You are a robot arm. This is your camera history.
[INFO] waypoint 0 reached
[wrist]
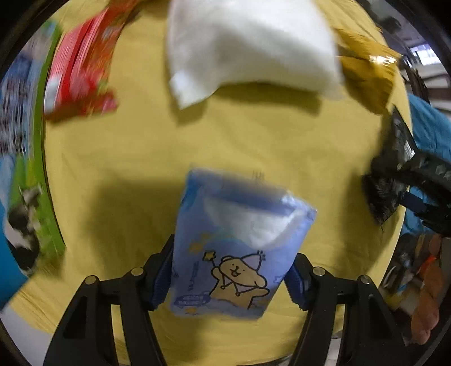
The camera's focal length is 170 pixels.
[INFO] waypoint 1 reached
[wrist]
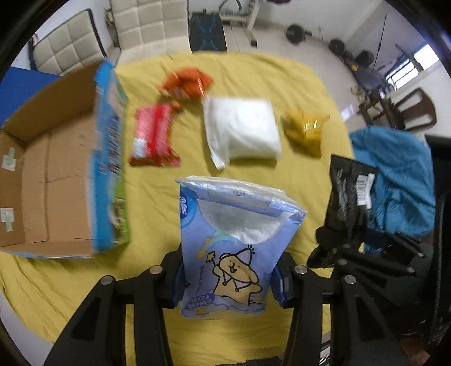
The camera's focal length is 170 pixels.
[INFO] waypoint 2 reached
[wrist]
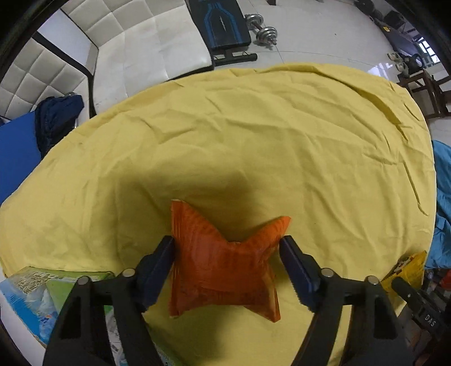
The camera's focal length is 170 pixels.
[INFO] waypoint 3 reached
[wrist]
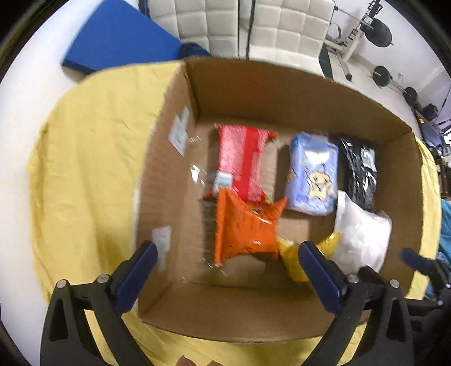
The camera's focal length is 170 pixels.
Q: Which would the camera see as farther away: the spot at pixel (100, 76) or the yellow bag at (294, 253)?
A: The spot at pixel (100, 76) is further away.
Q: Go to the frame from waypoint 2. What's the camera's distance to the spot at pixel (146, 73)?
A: It's 39.0 cm away.
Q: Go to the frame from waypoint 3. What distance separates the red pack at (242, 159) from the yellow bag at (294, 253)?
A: It comes to 14.0 cm.
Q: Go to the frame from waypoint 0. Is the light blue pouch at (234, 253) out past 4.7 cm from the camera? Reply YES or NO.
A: YES
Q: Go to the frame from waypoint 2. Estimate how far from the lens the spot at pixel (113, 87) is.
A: Its depth is about 39.6 cm.
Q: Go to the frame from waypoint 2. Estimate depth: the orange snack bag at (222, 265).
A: About 8.9 cm.
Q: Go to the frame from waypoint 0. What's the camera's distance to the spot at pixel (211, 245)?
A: Around 7.9 cm.
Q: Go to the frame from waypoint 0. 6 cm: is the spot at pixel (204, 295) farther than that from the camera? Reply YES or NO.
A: YES
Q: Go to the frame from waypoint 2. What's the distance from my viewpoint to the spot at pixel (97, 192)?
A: 12.0 cm or so.
